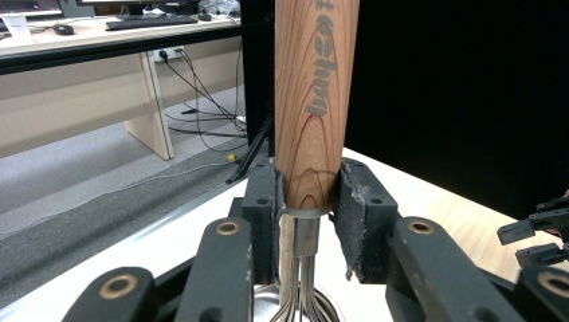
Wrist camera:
Relative to the camera, the handle seen at <310, 121> sits at a depth of 3 in.
Between pixel <44, 86> and pixel <471, 152>, the more distant from the lens is pixel <44, 86>.
Looking at pixel <83, 128> and pixel <212, 141>, the camera sits closer to pixel <83, 128>.
The camera depth at pixel <122, 204> is 58 in.
Checking pixel <487, 114> against pixel <336, 109>, the farther from the camera turns out to be pixel <487, 114>.
